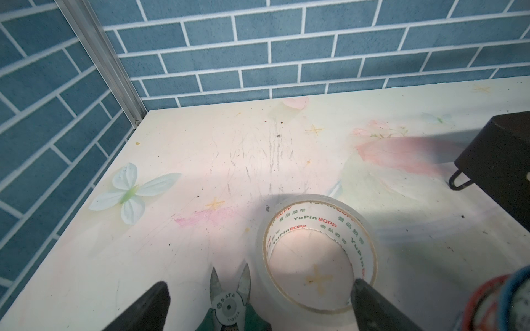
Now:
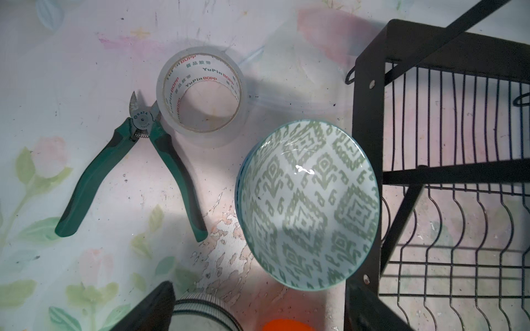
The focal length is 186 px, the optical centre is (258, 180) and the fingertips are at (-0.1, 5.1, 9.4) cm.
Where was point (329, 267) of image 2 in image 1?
out of view
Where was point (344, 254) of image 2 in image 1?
out of view
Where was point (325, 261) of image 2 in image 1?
out of view
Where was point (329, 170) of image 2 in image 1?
out of view
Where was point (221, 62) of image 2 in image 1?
[322, 205]
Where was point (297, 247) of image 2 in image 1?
out of view
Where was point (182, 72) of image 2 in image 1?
[275, 228]
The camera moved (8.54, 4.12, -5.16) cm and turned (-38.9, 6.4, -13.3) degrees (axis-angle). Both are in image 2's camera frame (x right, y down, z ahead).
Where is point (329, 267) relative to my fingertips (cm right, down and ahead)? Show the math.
Same point in image 1: out of view, so can't triangulate
Depth by eye ≈ 15.3 cm
Right of the camera ≈ 5.9 cm
Down from the camera ≈ 6.7 cm
From the fingertips = (right, down, depth) − fingertips = (5.9, 6.7, 15.3) − (-0.1, 5.1, 9.4) = (6.0, 1.6, 5.9) cm
Would the fingertips close on that exact spot? no
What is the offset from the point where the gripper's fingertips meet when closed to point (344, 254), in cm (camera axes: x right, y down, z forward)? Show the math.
Same point in image 1: out of view, so can't triangulate
Depth by eye ≈ 15.8 cm
Right of the camera ≈ 7.4 cm
Down from the camera ≈ 5.8 cm
From the fingertips = (right, down, depth) − fingertips = (7.4, 5.8, 15.8) − (-0.1, 5.1, 9.4) = (7.5, 0.7, 6.4) cm
Would the fingertips close on that exact spot? no
